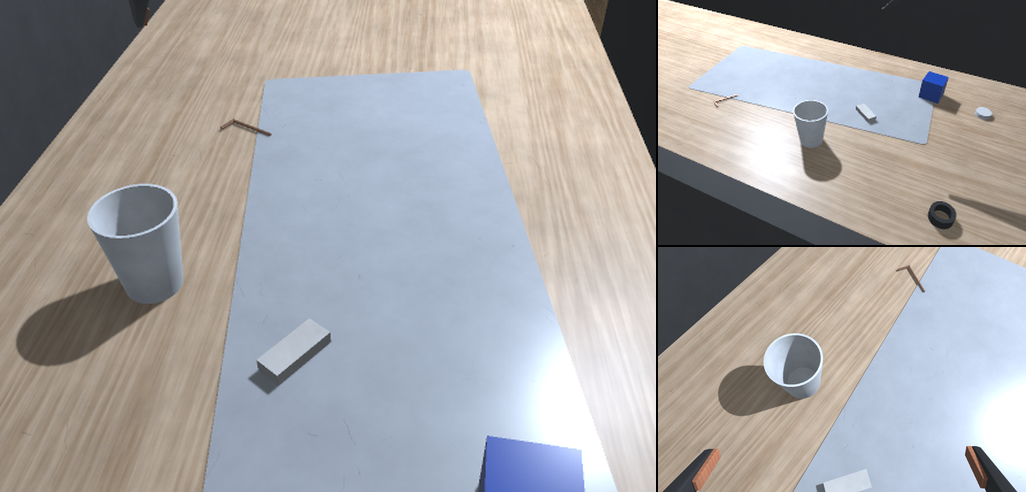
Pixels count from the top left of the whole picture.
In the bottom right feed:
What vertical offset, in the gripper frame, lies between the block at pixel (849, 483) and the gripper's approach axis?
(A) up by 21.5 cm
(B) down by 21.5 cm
(B) down by 21.5 cm
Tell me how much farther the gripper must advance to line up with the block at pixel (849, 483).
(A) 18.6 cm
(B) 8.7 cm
(A) 18.6 cm
